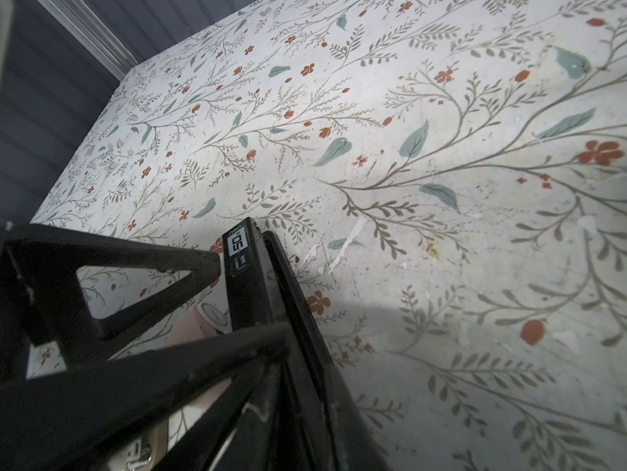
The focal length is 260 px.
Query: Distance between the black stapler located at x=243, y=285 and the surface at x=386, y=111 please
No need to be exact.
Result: Somewhere around 7 inches.
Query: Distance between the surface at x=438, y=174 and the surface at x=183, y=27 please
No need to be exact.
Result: Somewhere around 25 inches.
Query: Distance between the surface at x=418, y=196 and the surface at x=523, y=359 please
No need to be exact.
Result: Somewhere around 4 inches.
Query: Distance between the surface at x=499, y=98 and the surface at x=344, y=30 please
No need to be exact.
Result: Somewhere around 7 inches.
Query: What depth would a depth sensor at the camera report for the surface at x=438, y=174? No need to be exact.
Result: About 7 inches.
